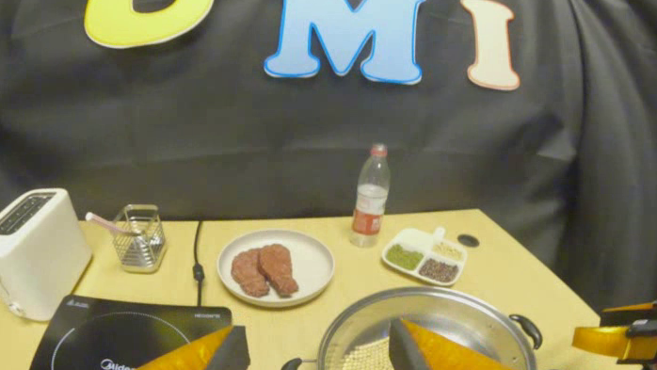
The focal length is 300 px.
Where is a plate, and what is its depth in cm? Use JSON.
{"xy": [310, 254], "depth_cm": 56.9}
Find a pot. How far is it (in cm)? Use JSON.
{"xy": [452, 313], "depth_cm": 36.5}
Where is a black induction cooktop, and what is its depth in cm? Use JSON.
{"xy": [105, 334], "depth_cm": 28.6}
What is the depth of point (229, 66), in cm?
52.2
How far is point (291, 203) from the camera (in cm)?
71.3
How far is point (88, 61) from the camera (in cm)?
43.1
